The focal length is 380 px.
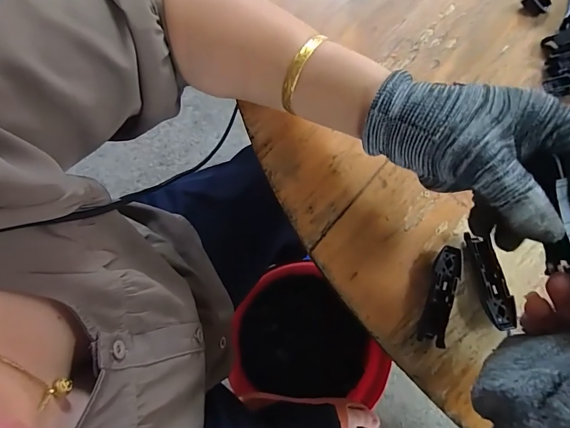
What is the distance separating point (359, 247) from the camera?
280 mm

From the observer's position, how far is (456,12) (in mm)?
326

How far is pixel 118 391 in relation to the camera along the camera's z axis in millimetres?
248

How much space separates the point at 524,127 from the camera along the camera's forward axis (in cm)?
19.3

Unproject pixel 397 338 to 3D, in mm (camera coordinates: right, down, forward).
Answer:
(79, 88, 265)

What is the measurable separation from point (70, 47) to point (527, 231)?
27.4 centimetres

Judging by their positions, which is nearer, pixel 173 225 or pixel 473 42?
pixel 473 42

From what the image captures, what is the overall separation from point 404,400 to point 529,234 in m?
0.952

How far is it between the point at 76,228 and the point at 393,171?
0.236m

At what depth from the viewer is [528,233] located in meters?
0.192

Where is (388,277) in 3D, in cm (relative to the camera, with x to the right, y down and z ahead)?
(7.5, 4.6, 27.5)

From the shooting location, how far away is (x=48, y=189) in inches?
7.62

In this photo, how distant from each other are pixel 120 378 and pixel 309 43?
0.256 m

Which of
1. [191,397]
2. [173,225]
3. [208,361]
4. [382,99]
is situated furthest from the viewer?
[173,225]

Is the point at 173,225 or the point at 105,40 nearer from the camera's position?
the point at 105,40

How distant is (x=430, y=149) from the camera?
0.649 ft

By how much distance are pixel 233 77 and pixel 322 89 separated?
75 mm

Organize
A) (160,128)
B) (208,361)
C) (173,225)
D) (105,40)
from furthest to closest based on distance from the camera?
(160,128) > (173,225) > (208,361) > (105,40)

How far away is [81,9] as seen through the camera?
0.237 meters

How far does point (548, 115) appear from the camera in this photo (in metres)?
0.190

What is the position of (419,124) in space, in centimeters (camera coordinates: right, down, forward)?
(7.2, -4.8, 20.0)

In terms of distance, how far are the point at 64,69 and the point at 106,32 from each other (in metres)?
0.040
